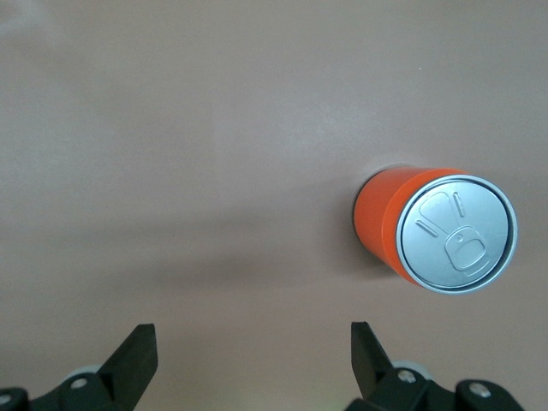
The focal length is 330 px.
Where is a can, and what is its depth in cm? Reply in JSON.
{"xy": [440, 224], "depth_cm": 44.2}
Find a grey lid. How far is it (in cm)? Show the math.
Position in the image: (457, 226)
Edge pixels: (396, 234), (516, 234)
Apparent size = 516 − 396 = 120 px
Actual size ≈ 16.3 cm
Distance = focal length × actual size / apparent size = 330 × 16.3 / 120 = 44.8 cm
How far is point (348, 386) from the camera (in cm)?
69.1
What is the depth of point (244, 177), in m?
0.635
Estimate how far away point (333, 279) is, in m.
0.662
